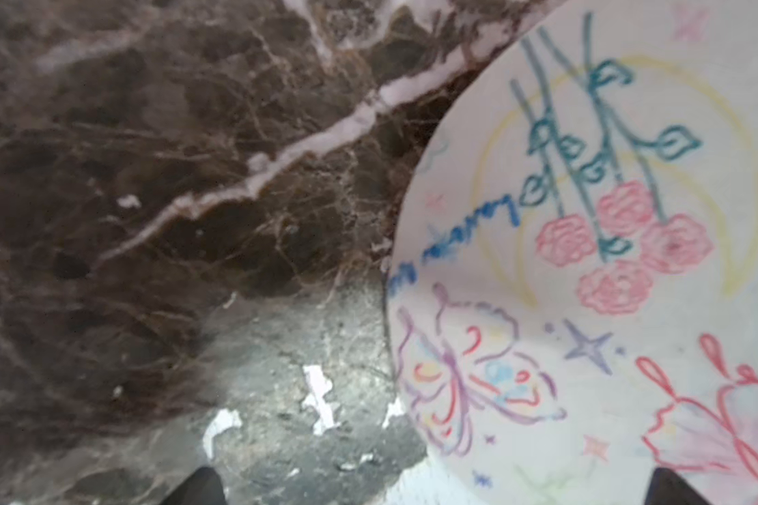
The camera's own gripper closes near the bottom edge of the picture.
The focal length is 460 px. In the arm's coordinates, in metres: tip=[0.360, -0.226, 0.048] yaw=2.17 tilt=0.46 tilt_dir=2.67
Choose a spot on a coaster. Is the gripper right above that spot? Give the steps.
Coaster: at (750, 248)
Going straight down, the gripper lands at: (381, 390)
Offset right in the image ~ 0.060 m
Offset up in the image ~ 0.046 m
Image right, in the arm's axes = (cos(yaw), sin(yaw)) = (cos(2.17), sin(2.17)) = (-0.564, 0.826)
Image up, in the arm's axes = (-sin(yaw), cos(yaw)) = (-0.826, -0.564)
Move = offset right * image right + offset up * image up = 0.060 * (-0.564, 0.826) + 0.046 * (-0.826, -0.564) = (-0.072, 0.024) m
New position = tip + move = (0.360, -0.226) + (-0.072, 0.024) = (0.288, -0.202) m
Length of the move = sqrt((-0.072)**2 + 0.024**2) = 0.076 m
Lined up (within 0.02 m)? 0.076 >= 0.02, so no
